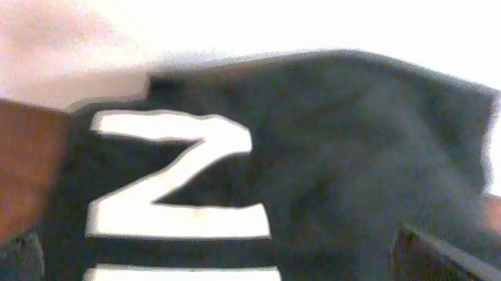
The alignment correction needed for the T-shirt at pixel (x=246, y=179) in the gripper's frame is 13 mm right and 25 mm down.
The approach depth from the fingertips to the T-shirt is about 65 mm.
